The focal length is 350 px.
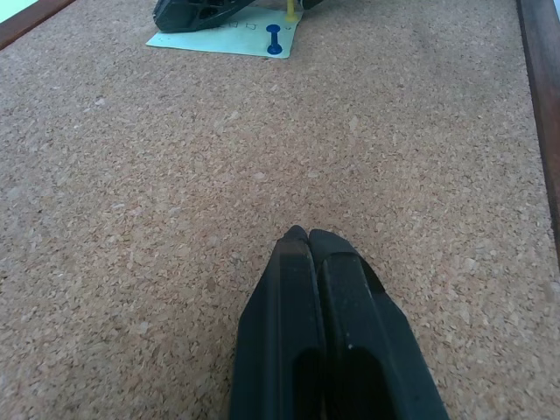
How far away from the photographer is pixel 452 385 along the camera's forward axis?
8.3 cm

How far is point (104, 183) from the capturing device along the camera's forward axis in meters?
0.122

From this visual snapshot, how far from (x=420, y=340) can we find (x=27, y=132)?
163 millimetres

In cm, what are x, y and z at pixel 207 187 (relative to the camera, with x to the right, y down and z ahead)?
(-2.6, -0.8, 12.1)

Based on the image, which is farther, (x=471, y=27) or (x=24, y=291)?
(x=471, y=27)

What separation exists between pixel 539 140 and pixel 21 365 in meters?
0.186

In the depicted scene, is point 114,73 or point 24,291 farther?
point 114,73

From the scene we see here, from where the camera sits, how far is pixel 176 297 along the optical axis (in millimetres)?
97

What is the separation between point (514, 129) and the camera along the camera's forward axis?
137 mm

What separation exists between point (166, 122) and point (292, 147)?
5.4 cm

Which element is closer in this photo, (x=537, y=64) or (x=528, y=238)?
(x=528, y=238)

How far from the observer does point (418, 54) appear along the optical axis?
0.169 meters

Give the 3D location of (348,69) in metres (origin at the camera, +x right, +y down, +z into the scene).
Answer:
(0.032, -0.067, 0.162)

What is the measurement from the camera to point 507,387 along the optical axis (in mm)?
83

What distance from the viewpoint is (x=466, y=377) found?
0.084 metres

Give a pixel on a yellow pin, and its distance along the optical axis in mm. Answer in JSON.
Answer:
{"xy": [290, 13], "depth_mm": 191}

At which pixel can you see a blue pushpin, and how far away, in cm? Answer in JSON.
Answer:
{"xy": [274, 39], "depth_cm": 17.1}

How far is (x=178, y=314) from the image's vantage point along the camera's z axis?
9.4cm

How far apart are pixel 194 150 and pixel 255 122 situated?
28 mm
